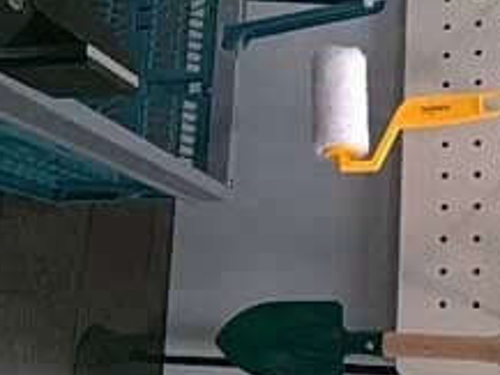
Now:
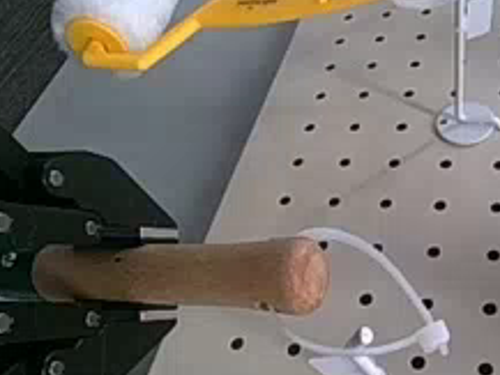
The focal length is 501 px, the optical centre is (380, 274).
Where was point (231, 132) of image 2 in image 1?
hidden
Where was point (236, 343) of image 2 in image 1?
[442, 304]
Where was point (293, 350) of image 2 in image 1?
[476, 305]
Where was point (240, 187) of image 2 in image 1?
[410, 198]
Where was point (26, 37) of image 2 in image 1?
hidden
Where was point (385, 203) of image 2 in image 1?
out of view
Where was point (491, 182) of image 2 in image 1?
out of view
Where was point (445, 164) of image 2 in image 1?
out of view
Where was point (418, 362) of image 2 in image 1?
out of view
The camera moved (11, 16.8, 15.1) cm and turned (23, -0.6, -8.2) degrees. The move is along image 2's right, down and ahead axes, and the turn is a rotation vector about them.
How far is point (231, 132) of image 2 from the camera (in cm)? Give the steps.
Match in image 1: hidden, so can't triangulate
Estimated depth ≈ 37.4 cm
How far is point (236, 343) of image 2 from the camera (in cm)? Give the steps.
Match in image 1: (442, 304)
Lens distortion: small
With the camera's turn undone = (442, 304) rotated by (-23, 0.6, 8.2) degrees = (434, 533)
Disparity in x = 434 − 236 = 198 px
Pixels from centre = 434 − 380 = 54 px
Depth = (focal length × move right − pixels from centre × move ahead) / disparity = (501 × 11 − 54 × 15.1) / 198 = (5511 − 815.4) / 198 = 4695.6 / 198 = 23.7 cm
